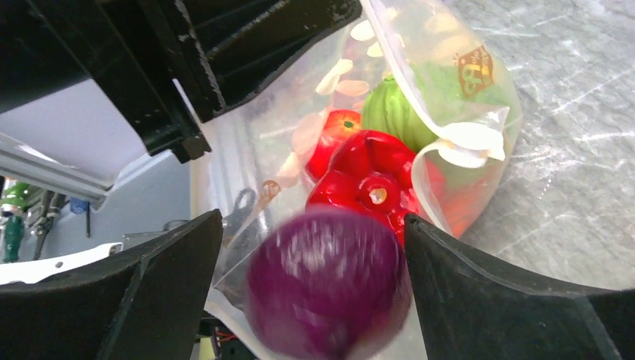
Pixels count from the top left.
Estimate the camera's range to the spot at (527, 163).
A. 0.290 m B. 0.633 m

A. 0.290 m

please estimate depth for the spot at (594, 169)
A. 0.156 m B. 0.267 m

B. 0.267 m

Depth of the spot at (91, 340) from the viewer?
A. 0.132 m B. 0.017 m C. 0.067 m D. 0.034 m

C. 0.067 m

